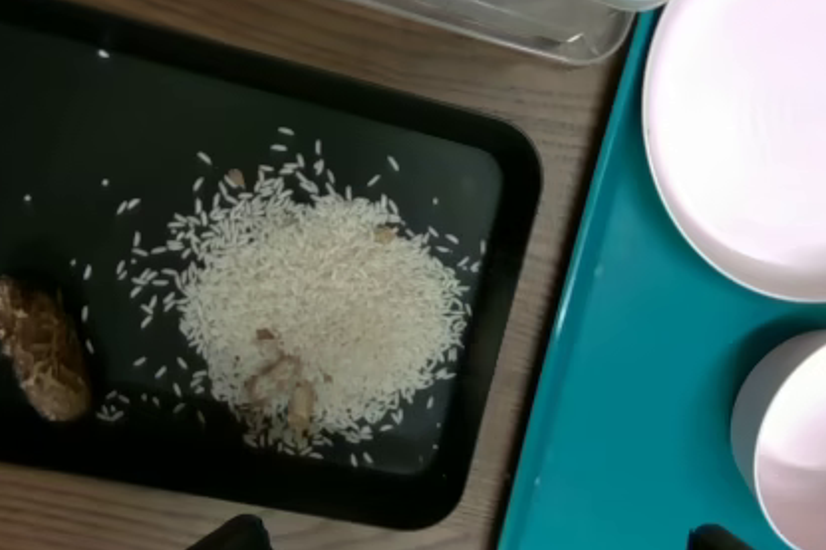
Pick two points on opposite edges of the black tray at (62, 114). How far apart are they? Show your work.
True size ≈ 20.0 cm
Opposite edges: (123, 479), (198, 41)
Size in the image = sqrt((198 - 123)^2 + (479 - 41)^2) = 444 px
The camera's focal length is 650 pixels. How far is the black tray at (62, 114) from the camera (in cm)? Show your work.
Depth = focal length * true size / size in the image = 650 * 20.0 / 444 = 29.3 cm
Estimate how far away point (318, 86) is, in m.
0.283
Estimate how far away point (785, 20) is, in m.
0.308
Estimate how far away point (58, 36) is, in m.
0.271
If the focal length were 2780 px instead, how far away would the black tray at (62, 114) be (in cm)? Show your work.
Depth = focal length * true size / size in the image = 2780 * 20.0 / 444 = 125.2 cm
